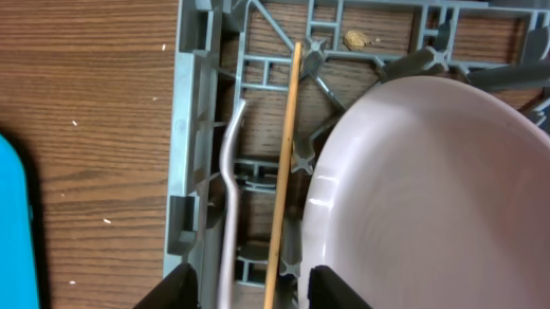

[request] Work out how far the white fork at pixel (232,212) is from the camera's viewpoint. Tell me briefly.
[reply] About 23.0 cm.
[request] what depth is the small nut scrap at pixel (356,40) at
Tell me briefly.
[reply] I'd say 23.8 cm.
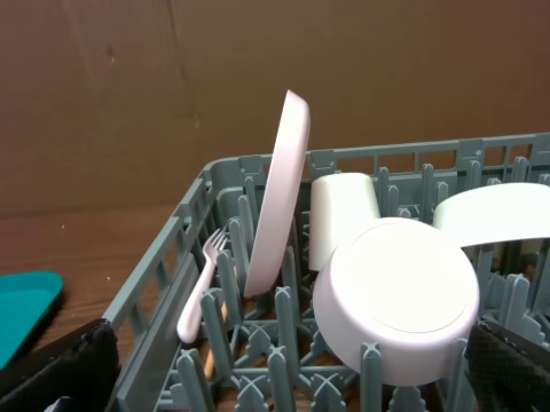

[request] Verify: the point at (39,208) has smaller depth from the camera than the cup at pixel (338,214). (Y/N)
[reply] N
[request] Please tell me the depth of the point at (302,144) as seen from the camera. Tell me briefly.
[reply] Maybe 26.2 cm.
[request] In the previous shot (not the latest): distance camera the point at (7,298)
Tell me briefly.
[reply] Looks like 28.7 cm.
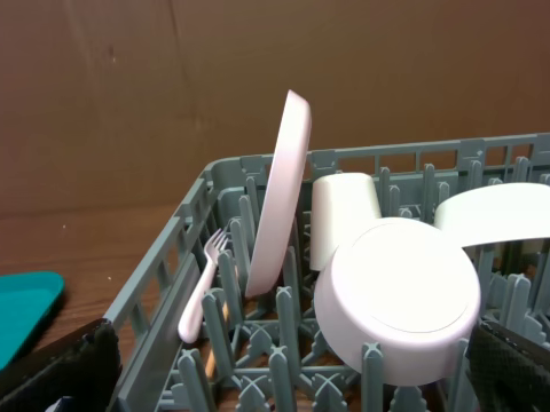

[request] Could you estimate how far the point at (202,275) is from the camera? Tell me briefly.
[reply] The camera is 38.0 cm from the point at (202,275).
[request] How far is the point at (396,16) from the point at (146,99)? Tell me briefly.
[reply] The distance is about 39.0 cm.
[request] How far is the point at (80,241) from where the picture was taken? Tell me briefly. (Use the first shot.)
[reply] The depth is 27.8 cm.
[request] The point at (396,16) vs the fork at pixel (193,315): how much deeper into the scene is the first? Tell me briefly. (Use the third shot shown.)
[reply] 19.0 cm farther.
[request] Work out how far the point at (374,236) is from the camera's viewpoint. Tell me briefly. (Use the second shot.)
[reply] Estimated at 27.1 cm.
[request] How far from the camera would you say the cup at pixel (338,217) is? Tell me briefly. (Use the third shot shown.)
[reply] Around 31.7 cm.
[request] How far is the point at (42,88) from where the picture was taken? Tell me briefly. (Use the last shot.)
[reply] Its depth is about 58.1 cm.
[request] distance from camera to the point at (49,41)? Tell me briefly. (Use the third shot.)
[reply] Depth: 55.0 cm.
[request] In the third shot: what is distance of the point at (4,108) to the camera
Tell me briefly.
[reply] The depth is 59.8 cm.
